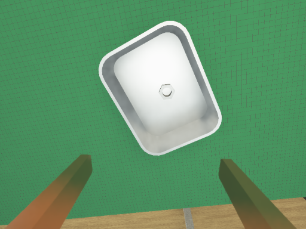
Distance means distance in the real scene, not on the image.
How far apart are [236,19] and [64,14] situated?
0.355m

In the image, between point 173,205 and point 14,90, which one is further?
point 173,205

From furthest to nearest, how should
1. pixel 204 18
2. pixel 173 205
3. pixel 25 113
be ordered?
pixel 173 205 → pixel 25 113 → pixel 204 18

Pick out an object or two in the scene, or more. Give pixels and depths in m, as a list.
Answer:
- nut [167, 96]: 0.373 m
- bin [144, 83]: 0.379 m

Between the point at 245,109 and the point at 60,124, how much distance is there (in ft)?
1.528

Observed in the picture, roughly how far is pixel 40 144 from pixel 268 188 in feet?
2.127

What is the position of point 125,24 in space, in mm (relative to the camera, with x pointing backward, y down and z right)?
(-343, -190, -58)

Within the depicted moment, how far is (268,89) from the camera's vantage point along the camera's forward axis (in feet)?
1.233

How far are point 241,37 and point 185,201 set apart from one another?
1.506 ft

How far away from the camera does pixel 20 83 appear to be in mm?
393

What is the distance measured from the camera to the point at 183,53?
355 mm

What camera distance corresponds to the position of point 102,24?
0.345 meters

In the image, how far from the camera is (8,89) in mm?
399

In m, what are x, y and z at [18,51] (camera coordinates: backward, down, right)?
(-0.369, -0.144, -0.304)

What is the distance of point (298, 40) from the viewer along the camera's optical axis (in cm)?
34.1

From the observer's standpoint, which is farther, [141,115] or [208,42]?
[141,115]

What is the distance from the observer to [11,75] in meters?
0.388

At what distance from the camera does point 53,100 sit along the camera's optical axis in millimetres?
404
